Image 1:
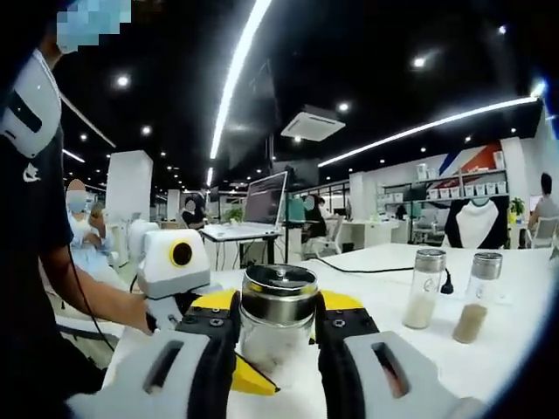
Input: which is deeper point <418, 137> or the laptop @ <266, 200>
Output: Point <418, 137>.
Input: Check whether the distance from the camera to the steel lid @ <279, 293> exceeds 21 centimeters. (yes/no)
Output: No.
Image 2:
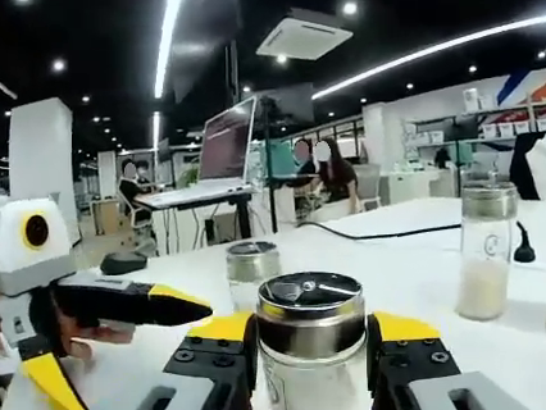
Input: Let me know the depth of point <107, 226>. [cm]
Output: Approximately 459 centimeters.
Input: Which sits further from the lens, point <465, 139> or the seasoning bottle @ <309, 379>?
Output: Point <465, 139>.
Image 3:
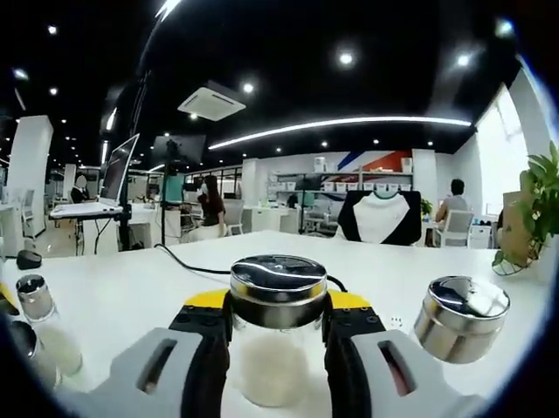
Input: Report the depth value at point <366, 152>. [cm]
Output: Approximately 442 centimeters.
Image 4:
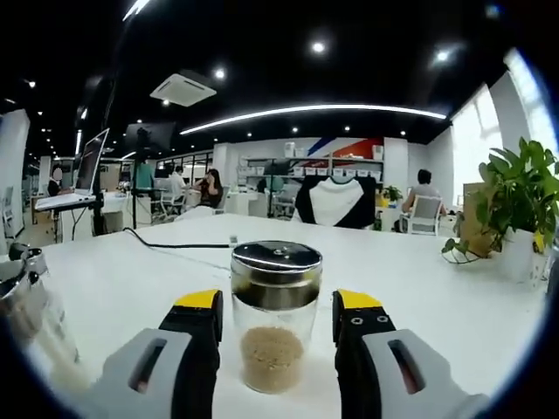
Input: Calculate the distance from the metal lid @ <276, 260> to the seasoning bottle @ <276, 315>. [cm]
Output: Approximately 3 centimeters.
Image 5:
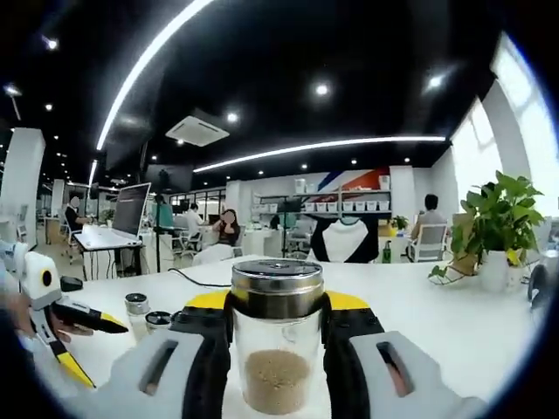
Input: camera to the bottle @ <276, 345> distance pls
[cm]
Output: Approximately 8 centimeters.
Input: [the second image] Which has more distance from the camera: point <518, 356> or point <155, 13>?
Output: Point <155, 13>.
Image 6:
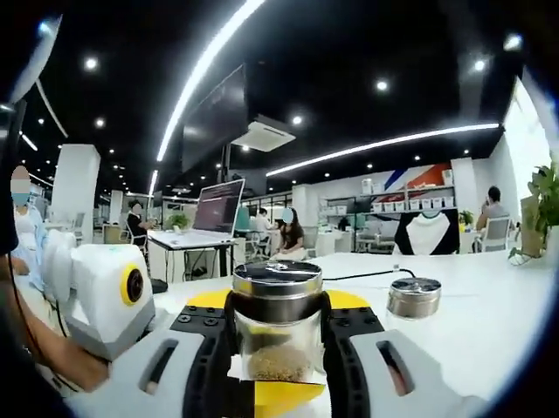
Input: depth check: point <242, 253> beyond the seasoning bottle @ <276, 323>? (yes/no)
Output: Yes.
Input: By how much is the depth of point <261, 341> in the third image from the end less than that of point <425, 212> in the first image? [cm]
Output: 310 centimeters.
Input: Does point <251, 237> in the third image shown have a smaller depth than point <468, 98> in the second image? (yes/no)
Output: Yes.
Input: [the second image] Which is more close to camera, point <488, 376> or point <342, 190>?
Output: Point <488, 376>.
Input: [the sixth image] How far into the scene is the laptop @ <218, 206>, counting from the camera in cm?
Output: Approximately 77 centimeters.
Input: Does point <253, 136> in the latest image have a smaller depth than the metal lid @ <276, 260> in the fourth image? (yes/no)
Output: No.
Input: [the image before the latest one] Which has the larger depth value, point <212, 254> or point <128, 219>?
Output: Point <212, 254>.
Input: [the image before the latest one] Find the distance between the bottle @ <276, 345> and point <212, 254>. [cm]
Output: Approximately 231 centimeters.
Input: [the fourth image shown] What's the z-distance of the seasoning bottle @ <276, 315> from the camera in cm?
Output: Approximately 8 centimeters.
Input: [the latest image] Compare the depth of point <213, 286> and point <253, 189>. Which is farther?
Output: Point <253, 189>.
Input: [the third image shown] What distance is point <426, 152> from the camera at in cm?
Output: Approximately 336 centimeters.
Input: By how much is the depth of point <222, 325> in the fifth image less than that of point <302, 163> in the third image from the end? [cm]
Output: 480 centimeters.
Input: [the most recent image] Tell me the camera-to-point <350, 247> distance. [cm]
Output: Approximately 382 centimeters.
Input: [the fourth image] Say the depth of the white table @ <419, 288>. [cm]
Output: Approximately 25 centimeters.
